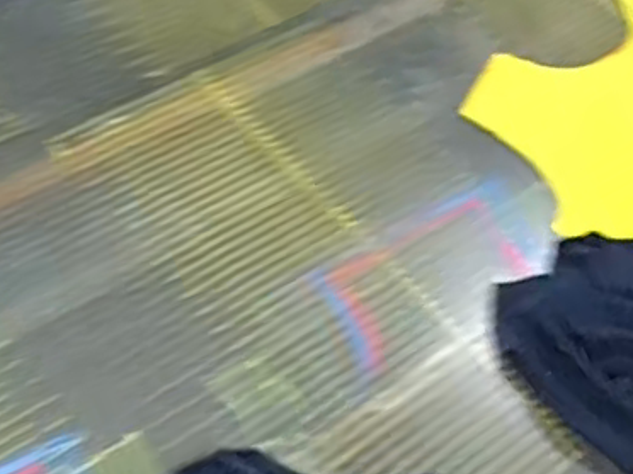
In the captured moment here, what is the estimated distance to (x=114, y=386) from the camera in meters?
0.725

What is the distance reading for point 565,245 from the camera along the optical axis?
805 mm

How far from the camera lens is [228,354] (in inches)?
29.46

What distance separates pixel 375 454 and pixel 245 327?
14.4 cm

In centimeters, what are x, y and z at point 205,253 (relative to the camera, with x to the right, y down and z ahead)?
(-8.4, 1.4, 79.4)

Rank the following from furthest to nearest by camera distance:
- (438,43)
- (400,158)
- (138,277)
(438,43) > (400,158) > (138,277)

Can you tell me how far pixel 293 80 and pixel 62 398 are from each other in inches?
14.62

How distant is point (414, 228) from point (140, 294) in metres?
0.219

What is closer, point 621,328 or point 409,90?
point 621,328

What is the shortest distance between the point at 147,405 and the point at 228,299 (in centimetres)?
10.3

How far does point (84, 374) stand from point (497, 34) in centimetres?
54.0

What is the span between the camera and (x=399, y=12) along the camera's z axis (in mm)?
1024

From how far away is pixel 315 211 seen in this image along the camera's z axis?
82.7 centimetres

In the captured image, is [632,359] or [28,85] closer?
[632,359]

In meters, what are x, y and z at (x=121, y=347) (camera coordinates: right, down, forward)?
(-0.138, 0.080, 0.746)

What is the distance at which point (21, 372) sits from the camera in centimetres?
73.2

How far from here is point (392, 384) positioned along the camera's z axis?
0.730 m

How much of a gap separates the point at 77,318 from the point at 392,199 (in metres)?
0.263

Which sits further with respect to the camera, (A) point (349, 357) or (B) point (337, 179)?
(B) point (337, 179)

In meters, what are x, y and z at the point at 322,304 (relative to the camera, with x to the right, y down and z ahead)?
(0.005, 0.052, 0.772)

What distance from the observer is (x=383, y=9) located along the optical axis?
103.0 centimetres

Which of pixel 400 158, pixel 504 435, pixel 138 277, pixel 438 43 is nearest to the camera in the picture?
pixel 504 435

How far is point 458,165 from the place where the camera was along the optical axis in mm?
860
